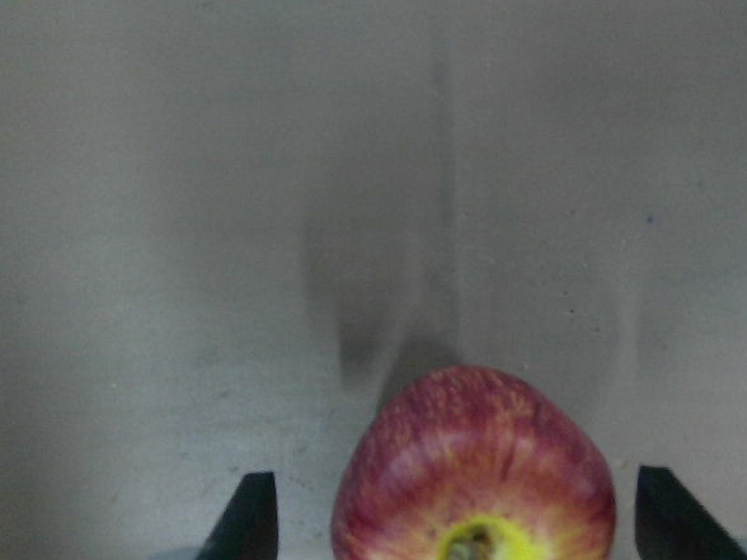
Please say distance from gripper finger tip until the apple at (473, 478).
Roughly 1.7 in.
